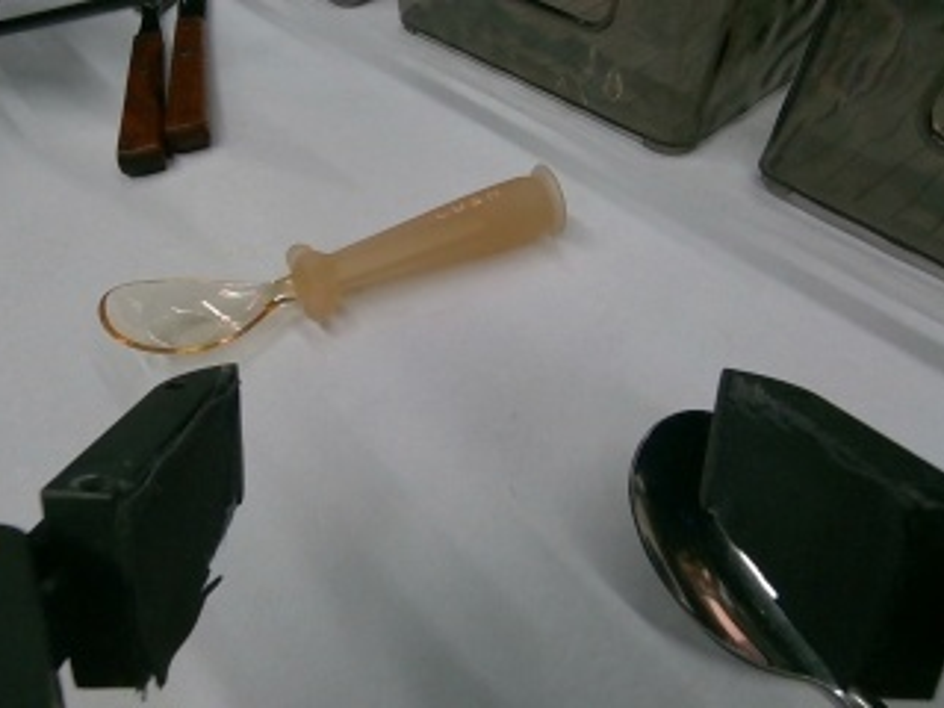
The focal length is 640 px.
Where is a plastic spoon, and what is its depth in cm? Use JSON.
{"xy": [178, 317], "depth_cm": 18.4}
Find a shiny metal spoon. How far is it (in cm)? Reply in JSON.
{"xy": [715, 582], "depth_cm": 11.0}
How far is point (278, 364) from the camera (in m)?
0.170
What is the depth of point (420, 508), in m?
0.141
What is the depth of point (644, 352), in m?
0.162
